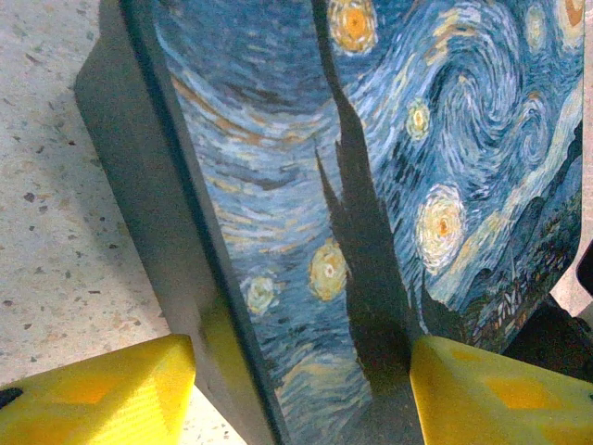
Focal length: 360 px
Prompt: Which is farther away in this picture, the spot at (510, 78) or the spot at (156, 415)?
Response: the spot at (510, 78)

Prompt: How much distance separates the camera from the spot at (83, 181)?
Response: 10.7 centimetres

Prompt: Pick the nearer of the spot at (485, 358) and the spot at (203, 385).
Response: the spot at (485, 358)

Prompt: Can you tell how far the spot at (164, 213) is from the camera?
Response: 6.6 centimetres

